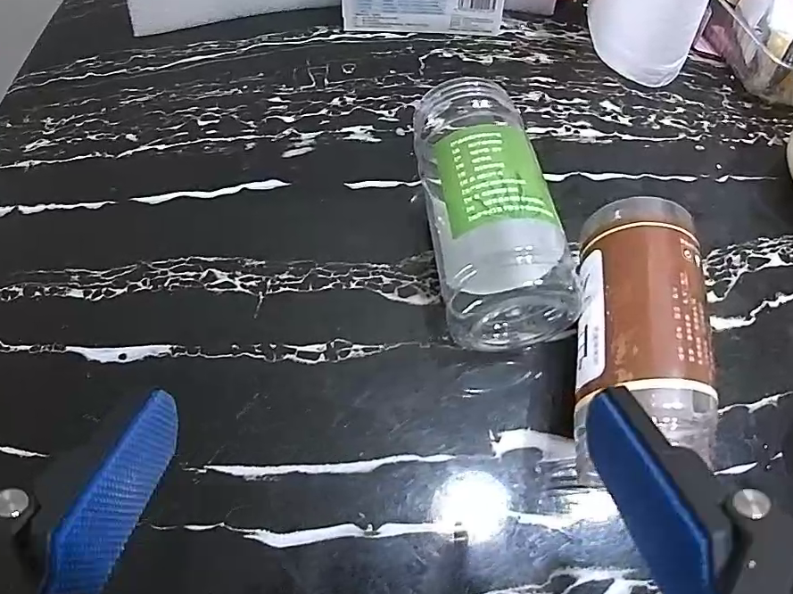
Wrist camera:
**Pushing a blind up over this picture from the bottom, which disappears first: the brown label seen at (643, 286) or the green label seen at (490, 174)?**
the brown label

**If the green label seen at (490, 174) were moved slightly leftward in the frame, would it get farther from the brown label seen at (643, 286) in the image?**
yes

**Starting above the brown label seen at (643, 286), does the gripper need to move left in the image to reach the green label seen at (490, 174)?**
yes

**Looking from the bottom of the picture upward, is the green label seen at (490, 174) seen earlier than the brown label seen at (643, 286)?**
no

